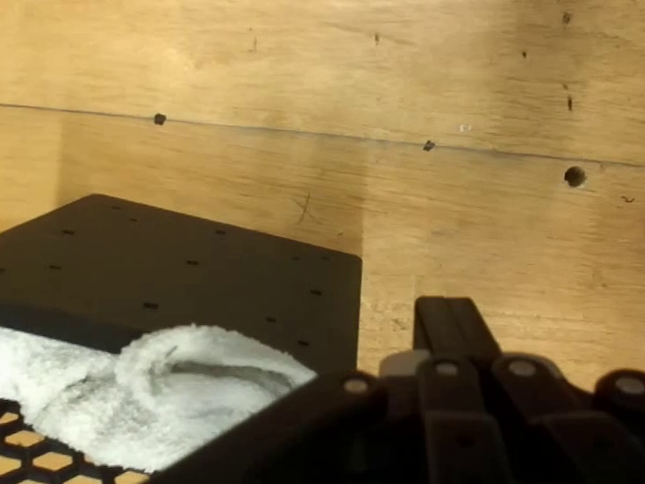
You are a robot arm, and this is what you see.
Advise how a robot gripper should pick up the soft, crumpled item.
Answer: Pinch a raised fold of the fabric between the jaws and lift it slowly.
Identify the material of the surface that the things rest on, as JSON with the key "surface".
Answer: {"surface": "wood"}
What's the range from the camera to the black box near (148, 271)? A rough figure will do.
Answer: 24 centimeters.
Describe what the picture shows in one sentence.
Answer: A crumpled white towel lies against a dark, flat-topped object on a wooden surface, with a black honeycomb-patterned piece at the lower left and a black gripper at the bottom.
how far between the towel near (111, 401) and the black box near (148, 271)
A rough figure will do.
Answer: 5 centimeters.
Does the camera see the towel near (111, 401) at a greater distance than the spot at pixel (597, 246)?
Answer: No.
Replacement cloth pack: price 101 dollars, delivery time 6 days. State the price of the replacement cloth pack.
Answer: The replacement cloth pack costs 101 dollars.
